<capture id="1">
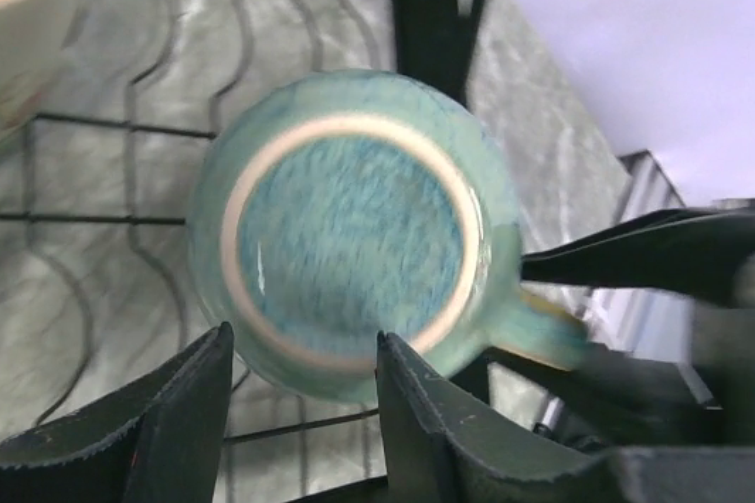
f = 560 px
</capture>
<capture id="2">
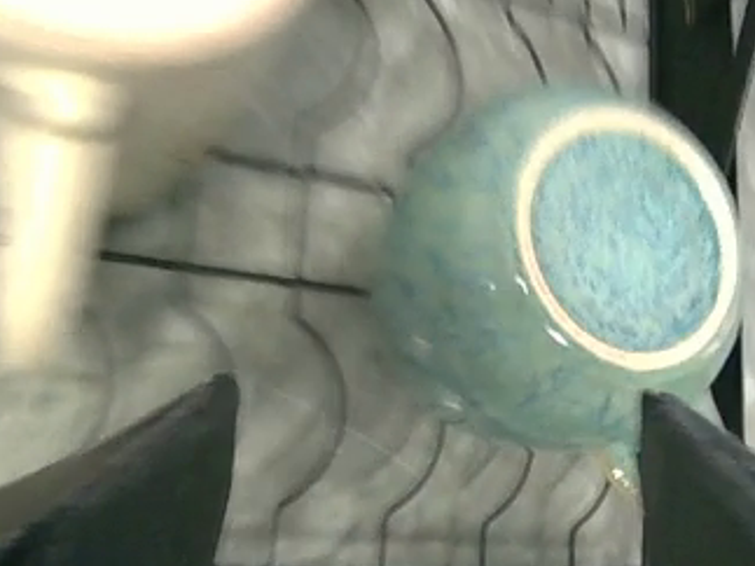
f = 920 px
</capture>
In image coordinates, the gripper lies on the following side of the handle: right.
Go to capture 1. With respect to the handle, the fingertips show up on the left side of the frame.
